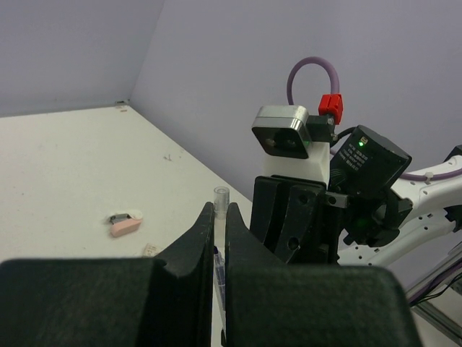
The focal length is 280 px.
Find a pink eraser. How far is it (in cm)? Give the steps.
Position in the image: (128, 225)
Opposite edges: (110, 232), (141, 221)
Apparent size = sqrt((141 - 110)**2 + (232 - 221)**2) = 33 px
True size ~ 5.7 cm
Depth = focal length * true size / apparent size = 280 * 5.7 / 33 = 48.4 cm
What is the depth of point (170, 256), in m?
0.082
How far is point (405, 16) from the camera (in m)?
0.595
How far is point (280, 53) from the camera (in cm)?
72.6
